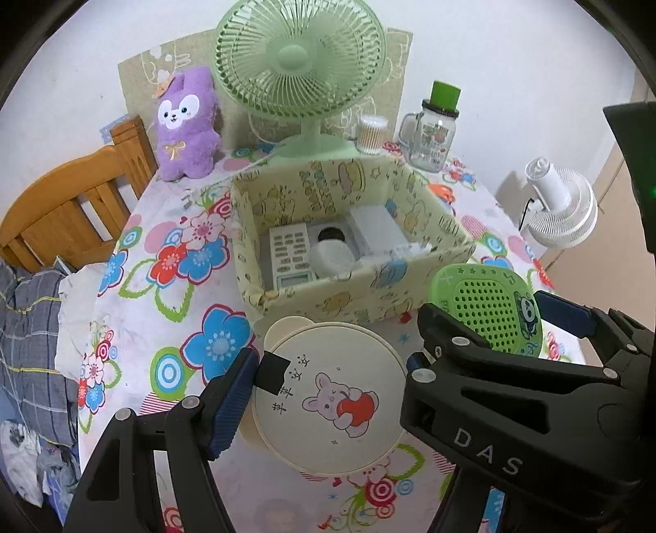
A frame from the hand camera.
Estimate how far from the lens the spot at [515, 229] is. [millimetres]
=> 370 mm.
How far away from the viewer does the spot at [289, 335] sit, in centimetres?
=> Maybe 11.7 cm.
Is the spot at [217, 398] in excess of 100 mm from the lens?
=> No.
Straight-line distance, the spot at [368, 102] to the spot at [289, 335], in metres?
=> 0.530 m or so.
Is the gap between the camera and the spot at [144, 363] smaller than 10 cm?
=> No.
